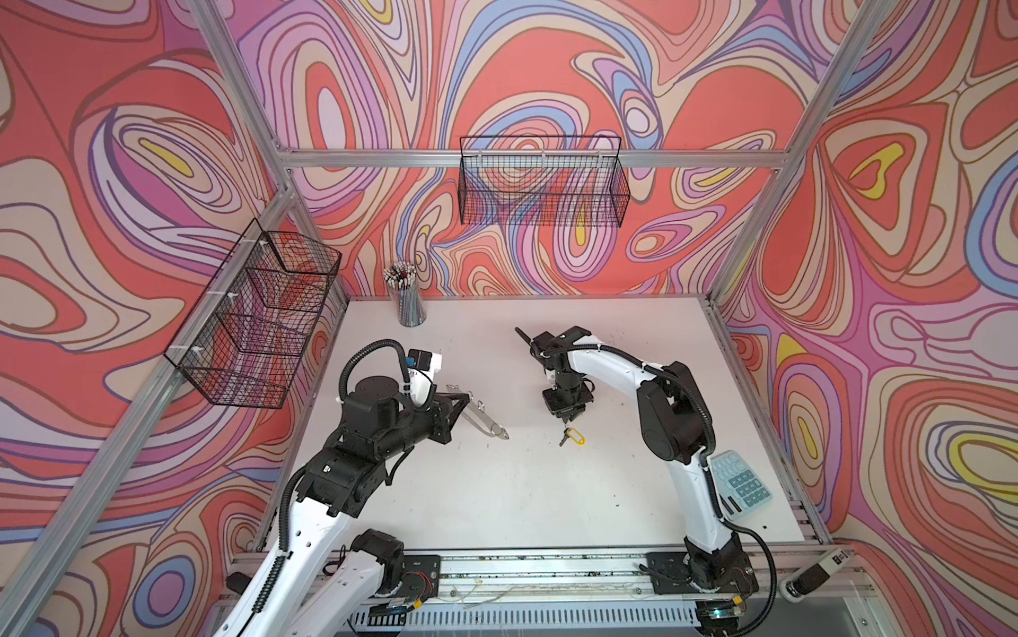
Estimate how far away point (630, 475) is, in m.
0.88
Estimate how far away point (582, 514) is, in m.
0.83
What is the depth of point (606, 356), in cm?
66.8
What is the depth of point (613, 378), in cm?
65.4
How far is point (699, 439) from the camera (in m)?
0.60
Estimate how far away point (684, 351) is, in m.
1.12
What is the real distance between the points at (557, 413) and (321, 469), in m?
0.51
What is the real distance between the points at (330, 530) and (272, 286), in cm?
54.4
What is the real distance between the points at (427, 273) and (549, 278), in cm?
38.2
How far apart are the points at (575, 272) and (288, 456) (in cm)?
93.8
